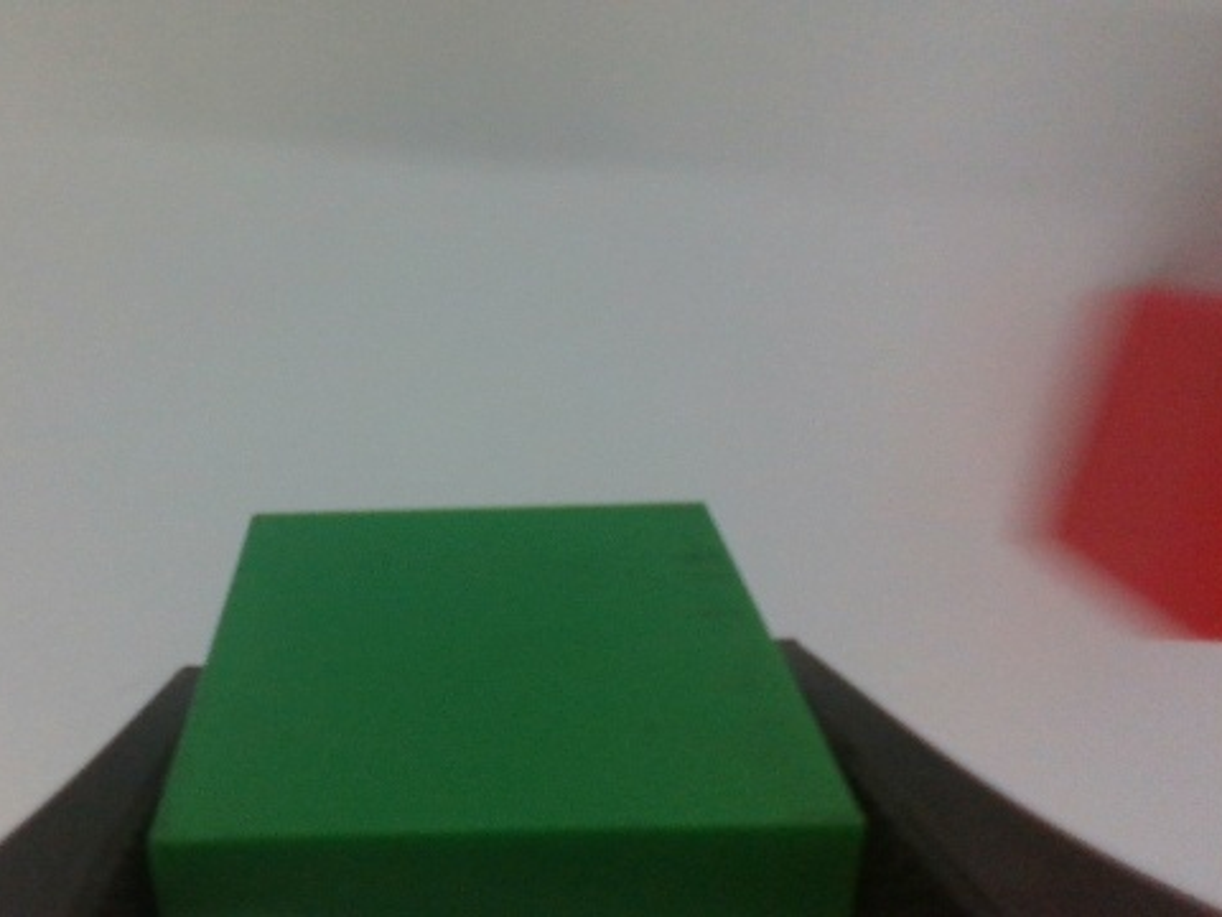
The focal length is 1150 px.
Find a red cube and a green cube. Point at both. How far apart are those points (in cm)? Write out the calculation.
Red cube: at (1162, 459), depth ≈ 19.1 cm
Green cube: at (505, 676), depth ≈ 9.5 cm
Offset in the image plane ≈ 11.4 cm
Depth offset = 19.1 − 9.5 = 9.6 cm
Straight-line distance = √(offset in the image plane² + depth offset²) = √(11.4² + 9.6²) = 14.9 cm
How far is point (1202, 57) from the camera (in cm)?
20.4
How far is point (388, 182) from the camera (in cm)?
21.0
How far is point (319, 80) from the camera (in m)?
0.20
